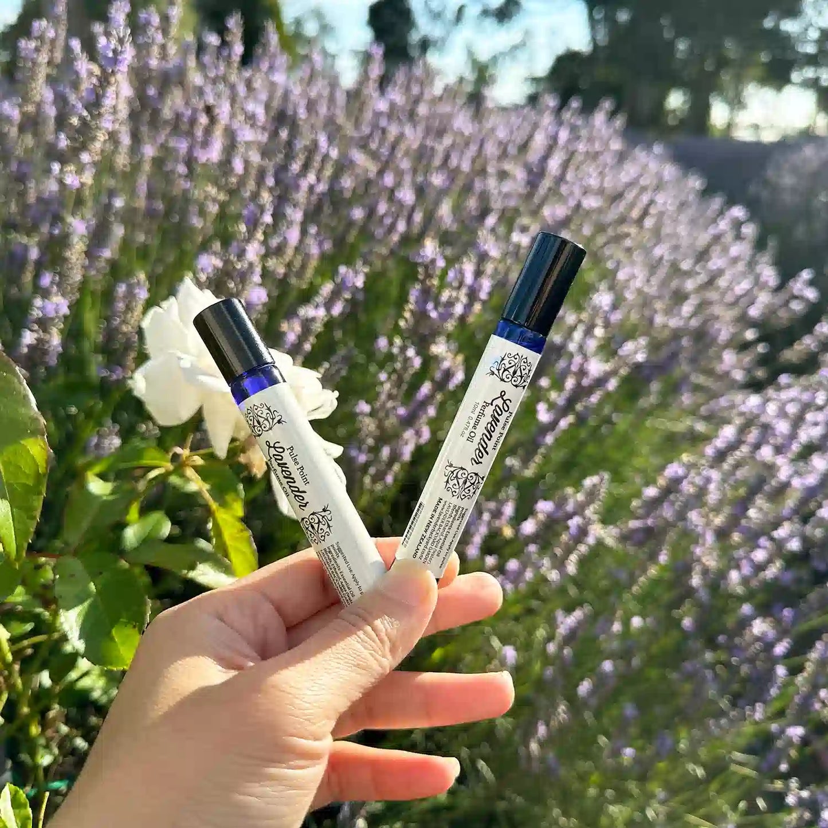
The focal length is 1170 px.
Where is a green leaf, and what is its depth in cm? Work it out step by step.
Location: (101, 607)
Endpoints: (81, 554), (124, 668)
Size in pixels = √((124 − 81)² + (668 − 554)²) = 122 px
Actual size ≈ 3.7 cm
Depth = focal length × actual size / size in pixels = 1170 × 3.7 / 122 = 35.5 cm
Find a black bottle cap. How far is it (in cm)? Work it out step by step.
Location: (544, 282)
Endpoints: (523, 326), (565, 238)
Size in pixels = √((565 − 523)² + (326 − 238)²) = 98 px
Actual size ≈ 3.2 cm
Depth = focal length × actual size / size in pixels = 1170 × 3.2 / 98 = 38.2 cm
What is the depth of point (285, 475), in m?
0.375
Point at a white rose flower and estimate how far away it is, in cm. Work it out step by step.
Location: (204, 383)
Endpoints: (141, 329), (344, 474)
Size in pixels = √((344 − 141)² + (474 − 329)²) = 249 px
Actual size ≈ 8.3 cm
Depth = focal length × actual size / size in pixels = 1170 × 8.3 / 249 = 39.0 cm
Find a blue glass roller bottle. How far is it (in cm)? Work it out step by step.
Location: (491, 401)
Endpoints: (422, 560), (563, 240)
Size in pixels = √((563 − 422)² + (560 − 240)²) = 350 px
Actual size ≈ 11.5 cm
Depth = focal length × actual size / size in pixels = 1170 × 11.5 / 350 = 38.4 cm
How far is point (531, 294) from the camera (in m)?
0.383
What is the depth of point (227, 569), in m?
0.392
